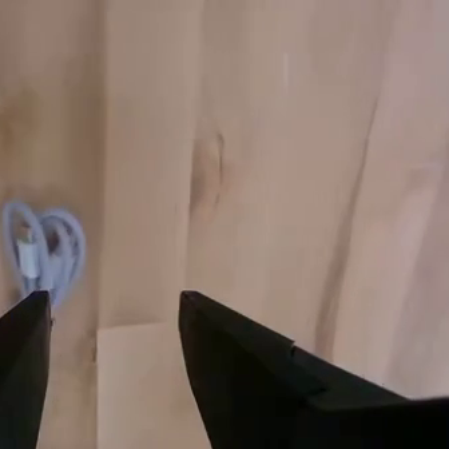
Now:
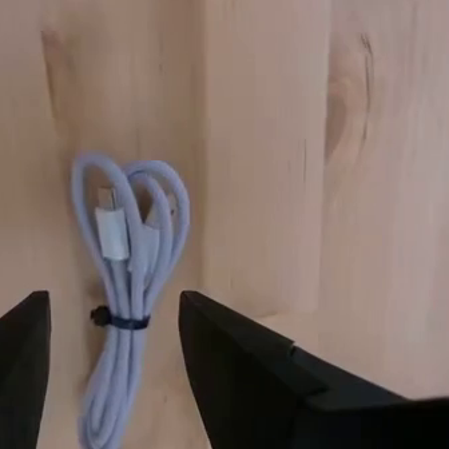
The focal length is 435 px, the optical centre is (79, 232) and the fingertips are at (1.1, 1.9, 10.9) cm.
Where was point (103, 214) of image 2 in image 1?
[23, 245]
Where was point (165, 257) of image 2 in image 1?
[65, 279]
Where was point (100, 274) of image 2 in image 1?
[19, 284]
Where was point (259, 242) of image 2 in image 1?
[140, 268]
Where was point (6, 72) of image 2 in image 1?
out of view
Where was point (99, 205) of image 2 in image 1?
[20, 238]
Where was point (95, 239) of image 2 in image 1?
[16, 261]
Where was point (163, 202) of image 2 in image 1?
[66, 241]
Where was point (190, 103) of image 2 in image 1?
[93, 168]
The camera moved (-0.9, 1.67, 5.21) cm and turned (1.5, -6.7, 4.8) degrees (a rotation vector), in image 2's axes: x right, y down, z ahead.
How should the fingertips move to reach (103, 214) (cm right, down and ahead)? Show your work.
In image 1: (23, 245)
Lens distortion: small
Corrected for the turn = (23, 245) rotated by (-1.5, 6.7, -4.8) degrees = (76, 259)
Disparity in y = 259 − 214 = 45 px
Pixels from centre = 259 − 232 = 27 px
Depth = (focal length × move down − pixels from centre × move ahead) ÷ disparity = (435 × 1.67 − 27 × 5.21) ÷ 45 = (726.45 − 140.67) ÷ 45 = 585.78 ÷ 45 = 13.0 cm
Right of the camera = (x − centre x) × depth ÷ focal length = (103 − 79) × 13.0 ÷ 435 = 0.7 cm
Down from the camera = (y − centre y) × depth ÷ focal length = (214 − 232) × 13.0 ÷ 435 = -0.5 cm
From the fingertips = (right, down, depth) − fingertips = (0.7, -0.5, 13.0) − (1.1, 1.9, 10.9) = (-0.4, -2.4, 2.1) cm
Between the fingers? no
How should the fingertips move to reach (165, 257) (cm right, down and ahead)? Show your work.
In image 1: (65, 279)
Lens distortion: small
Corrected for the turn = (65, 279) rotated by (-1.5, 6.7, -4.8) degrees = (120, 290)
Disparity in x = 120 − 165 = -45 px
Pixels from centre = 120 − 79 = 41 px
Depth = (focal length × move right − pixels from centre × move ahead) ÷ disparity = (435 × (-0.9) − 41 × 5.21) ÷ (-45) = (-391.5 − 213.61) ÷ (-45) = -605.11 ÷ (-45) = 13.4 cm
Right of the camera = (x − centre x) × depth ÷ focal length = (165 − 79) × 13.4 ÷ 435 = 2.6 cm
Down from the camera = (y − centre y) × depth ÷ focal length = (257 − 232) × 13.4 ÷ 435 = 0.8 cm
From the fingertips = (right, down, depth) − fingertips = (2.6, 0.8, 13.4) − (1.1, 1.9, 10.9) = (1.5, -1.1, 2.5) cm
Between the fingers? no
